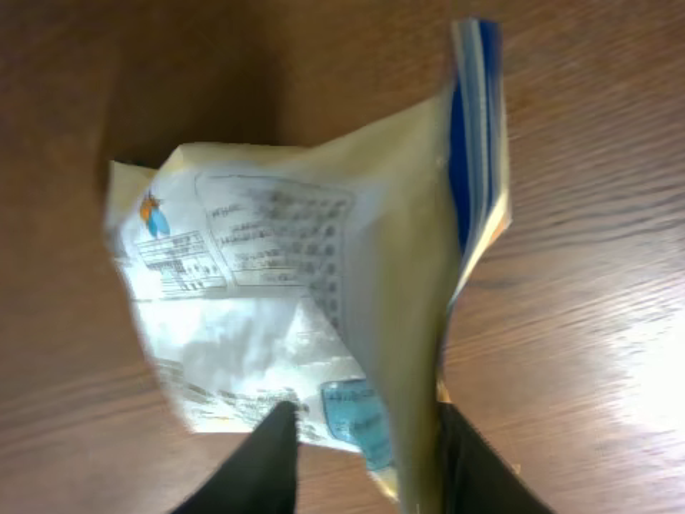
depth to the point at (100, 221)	0.238 metres.
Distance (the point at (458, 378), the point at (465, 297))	0.044 metres.
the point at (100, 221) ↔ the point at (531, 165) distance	0.208 metres.
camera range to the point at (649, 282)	0.199 metres.
